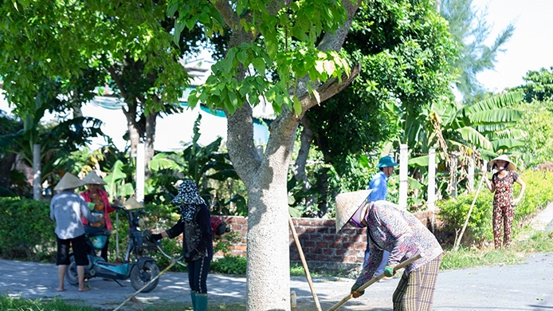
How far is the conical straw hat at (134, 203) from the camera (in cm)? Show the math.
Opposite edges: (123, 205), (143, 205)
Physical size ≈ 28.6 cm
Size in pixels = 143 - 123 = 20 px
Focal length ≈ 660 px
Depth = focal length · physical size / size in pixels = 660 · 28.6 / 20 = 943.8 cm
